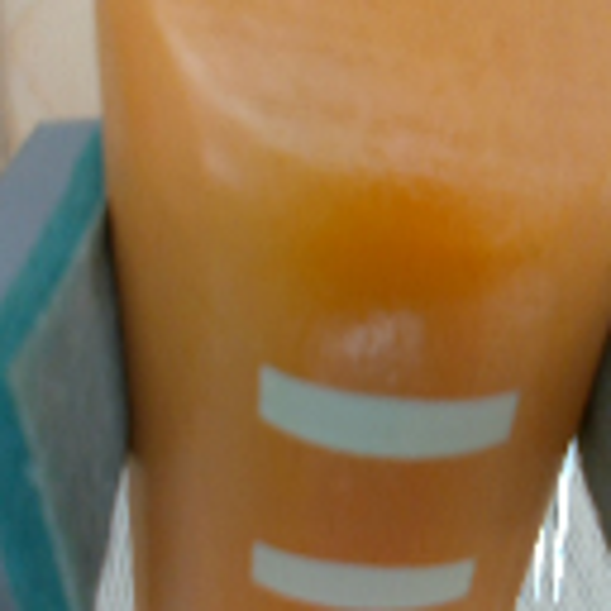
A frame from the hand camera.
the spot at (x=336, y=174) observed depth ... 47 mm.
